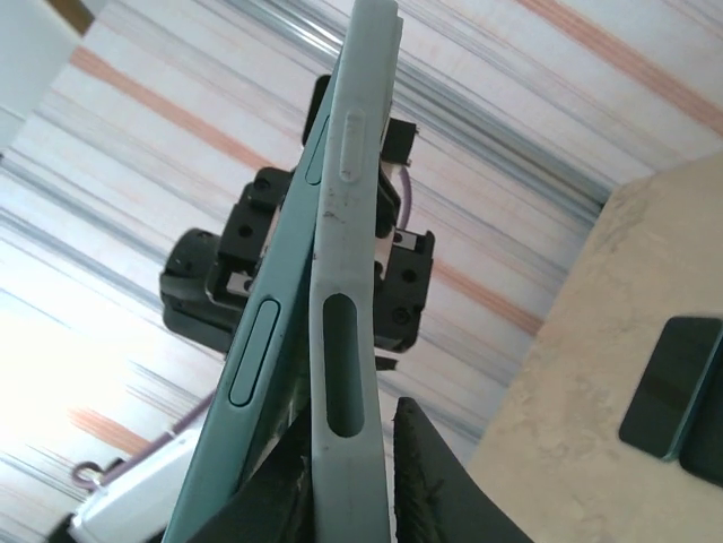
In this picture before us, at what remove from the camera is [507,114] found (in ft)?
2.45

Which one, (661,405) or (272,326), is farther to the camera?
(661,405)

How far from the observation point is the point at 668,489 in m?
0.39

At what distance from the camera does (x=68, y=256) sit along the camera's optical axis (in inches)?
29.40

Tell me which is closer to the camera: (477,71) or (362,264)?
(362,264)

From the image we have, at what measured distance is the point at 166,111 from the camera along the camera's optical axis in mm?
771

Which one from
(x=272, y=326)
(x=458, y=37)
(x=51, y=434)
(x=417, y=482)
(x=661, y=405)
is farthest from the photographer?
(x=51, y=434)

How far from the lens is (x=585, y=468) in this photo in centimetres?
49.0

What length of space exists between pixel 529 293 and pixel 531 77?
0.37m

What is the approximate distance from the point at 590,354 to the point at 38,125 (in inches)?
36.98

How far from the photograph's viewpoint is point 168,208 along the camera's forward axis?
0.77m

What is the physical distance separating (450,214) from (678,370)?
1.472 feet

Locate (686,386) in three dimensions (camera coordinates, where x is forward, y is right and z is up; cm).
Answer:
(41.7, 30.9, -11.1)

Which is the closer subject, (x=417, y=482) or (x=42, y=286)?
(x=417, y=482)

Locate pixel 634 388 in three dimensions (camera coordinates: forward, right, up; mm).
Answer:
(487, 304, -132)

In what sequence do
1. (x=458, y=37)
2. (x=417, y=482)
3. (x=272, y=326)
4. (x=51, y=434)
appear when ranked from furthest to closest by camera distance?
1. (x=51, y=434)
2. (x=458, y=37)
3. (x=272, y=326)
4. (x=417, y=482)

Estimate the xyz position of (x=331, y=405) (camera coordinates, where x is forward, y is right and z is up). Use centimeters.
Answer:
(7.1, -0.4, -2.2)

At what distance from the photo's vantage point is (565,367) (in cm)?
62.5

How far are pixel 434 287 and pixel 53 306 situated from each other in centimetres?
65.3

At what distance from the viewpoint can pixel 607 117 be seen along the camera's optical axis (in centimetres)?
62.1

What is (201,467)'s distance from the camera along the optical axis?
0.263 ft

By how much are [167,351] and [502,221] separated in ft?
2.08

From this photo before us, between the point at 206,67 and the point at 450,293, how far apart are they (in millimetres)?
590
